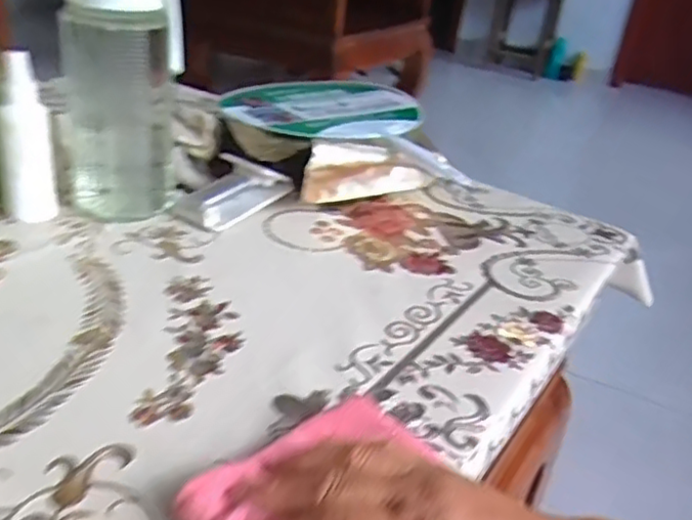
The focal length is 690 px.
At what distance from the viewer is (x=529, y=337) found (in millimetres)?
522

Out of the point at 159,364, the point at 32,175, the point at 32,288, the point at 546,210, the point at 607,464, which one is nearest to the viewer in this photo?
the point at 159,364

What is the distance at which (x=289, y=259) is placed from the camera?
22.92 inches

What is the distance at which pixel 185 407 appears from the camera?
40.9 centimetres

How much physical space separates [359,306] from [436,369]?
0.084 m

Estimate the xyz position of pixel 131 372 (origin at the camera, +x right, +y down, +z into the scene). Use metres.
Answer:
(-0.135, 0.070, 0.430)

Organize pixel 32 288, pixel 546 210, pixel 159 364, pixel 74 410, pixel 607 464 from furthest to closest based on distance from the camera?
pixel 607 464 → pixel 546 210 → pixel 32 288 → pixel 159 364 → pixel 74 410

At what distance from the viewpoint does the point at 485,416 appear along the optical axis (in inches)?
17.20

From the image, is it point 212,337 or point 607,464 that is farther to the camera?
point 607,464

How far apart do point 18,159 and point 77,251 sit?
0.092m

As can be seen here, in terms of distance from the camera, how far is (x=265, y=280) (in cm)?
54.3

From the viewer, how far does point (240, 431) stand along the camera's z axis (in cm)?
39.9

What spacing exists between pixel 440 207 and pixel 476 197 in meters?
0.061

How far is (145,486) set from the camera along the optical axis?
354mm

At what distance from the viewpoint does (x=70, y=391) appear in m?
0.407

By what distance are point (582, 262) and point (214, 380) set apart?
38.2 cm

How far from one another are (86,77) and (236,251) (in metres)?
0.185

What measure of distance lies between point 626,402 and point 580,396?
3.55 inches

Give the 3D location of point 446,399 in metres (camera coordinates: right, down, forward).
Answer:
(0.065, 0.091, 0.445)

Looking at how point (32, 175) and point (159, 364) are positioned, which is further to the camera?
point (32, 175)

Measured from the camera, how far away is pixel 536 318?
1.795 feet

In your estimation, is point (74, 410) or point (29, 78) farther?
point (29, 78)

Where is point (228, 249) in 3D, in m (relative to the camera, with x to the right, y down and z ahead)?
(-0.100, -0.009, 0.584)
